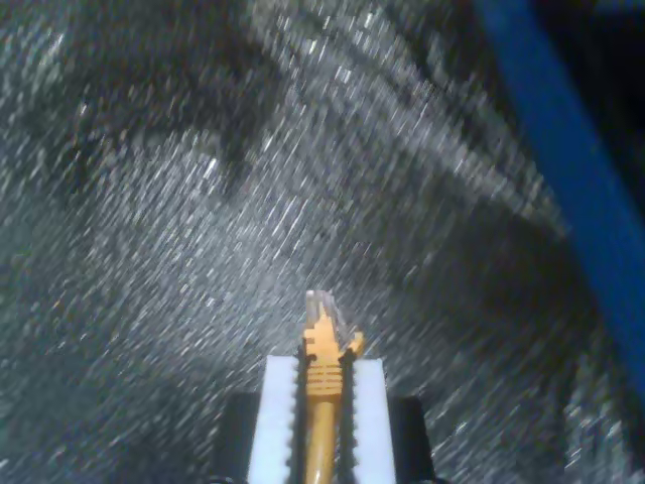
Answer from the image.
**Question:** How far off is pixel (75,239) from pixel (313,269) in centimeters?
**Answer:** 16.0

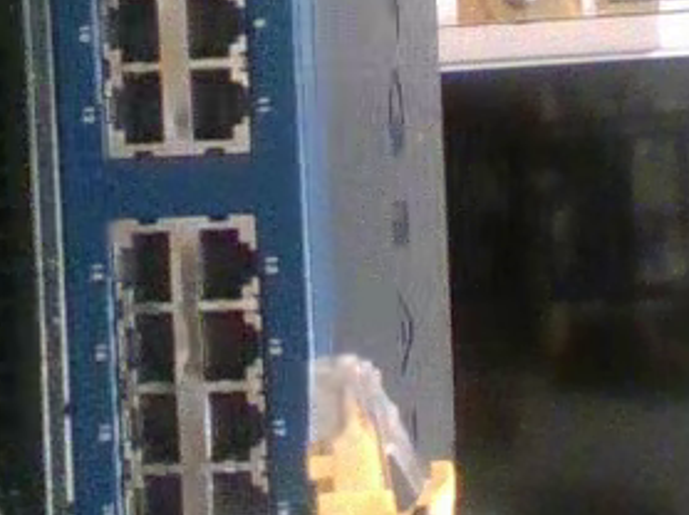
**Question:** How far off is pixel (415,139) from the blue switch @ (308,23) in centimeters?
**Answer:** 15.3

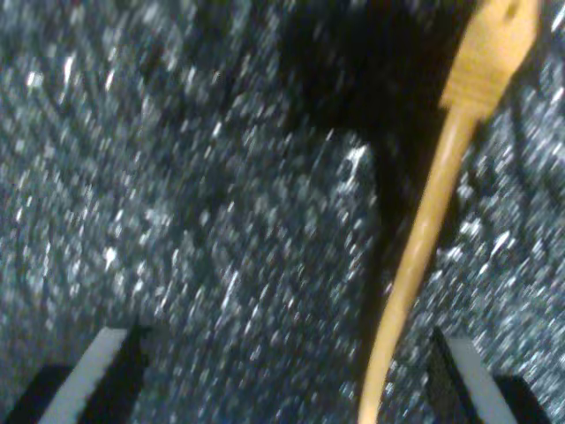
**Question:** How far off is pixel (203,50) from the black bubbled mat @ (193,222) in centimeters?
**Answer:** 4.7

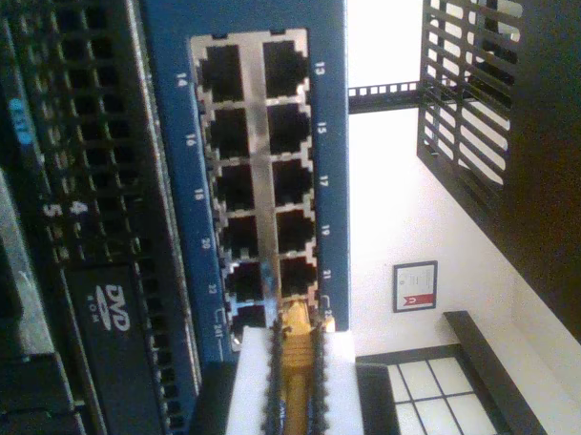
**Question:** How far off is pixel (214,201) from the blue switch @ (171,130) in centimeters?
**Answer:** 2.1

